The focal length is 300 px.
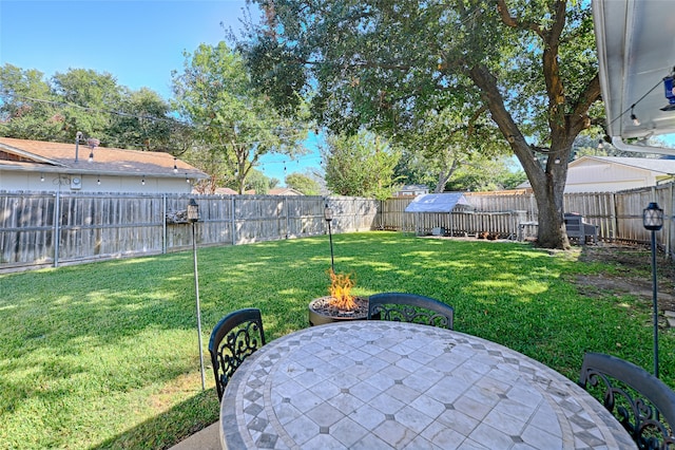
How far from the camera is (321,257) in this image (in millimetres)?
7547

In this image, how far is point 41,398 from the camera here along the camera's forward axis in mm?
2197

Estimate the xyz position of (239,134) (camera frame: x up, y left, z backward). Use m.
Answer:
(4.83, 5.23, -16.02)

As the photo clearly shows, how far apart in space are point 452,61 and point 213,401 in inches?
236

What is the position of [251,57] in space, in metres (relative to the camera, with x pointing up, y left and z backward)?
(3.62, 1.86, -6.48)

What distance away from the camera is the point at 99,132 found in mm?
17219

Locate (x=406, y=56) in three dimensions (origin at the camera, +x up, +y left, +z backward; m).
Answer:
(2.91, -1.19, -5.16)

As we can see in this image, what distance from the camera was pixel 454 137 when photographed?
9.56m

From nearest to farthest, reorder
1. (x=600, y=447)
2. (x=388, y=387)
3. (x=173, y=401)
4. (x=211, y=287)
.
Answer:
(x=600, y=447), (x=388, y=387), (x=173, y=401), (x=211, y=287)

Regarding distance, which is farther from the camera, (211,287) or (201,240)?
(201,240)

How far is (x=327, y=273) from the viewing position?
5781 millimetres

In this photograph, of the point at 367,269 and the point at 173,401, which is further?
the point at 367,269

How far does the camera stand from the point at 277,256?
307 inches

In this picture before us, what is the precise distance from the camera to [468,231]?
12.0 meters

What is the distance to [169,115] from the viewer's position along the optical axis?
18.8 metres

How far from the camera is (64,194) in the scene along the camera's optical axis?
7.05 metres

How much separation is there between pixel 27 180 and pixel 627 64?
45.5 ft

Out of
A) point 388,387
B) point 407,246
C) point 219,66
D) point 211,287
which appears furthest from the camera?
point 219,66

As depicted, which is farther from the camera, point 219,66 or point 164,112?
point 164,112

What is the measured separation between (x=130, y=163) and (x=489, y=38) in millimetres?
12276

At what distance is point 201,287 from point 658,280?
7320mm

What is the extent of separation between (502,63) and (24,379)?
11278 millimetres

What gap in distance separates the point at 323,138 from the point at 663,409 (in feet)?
53.1
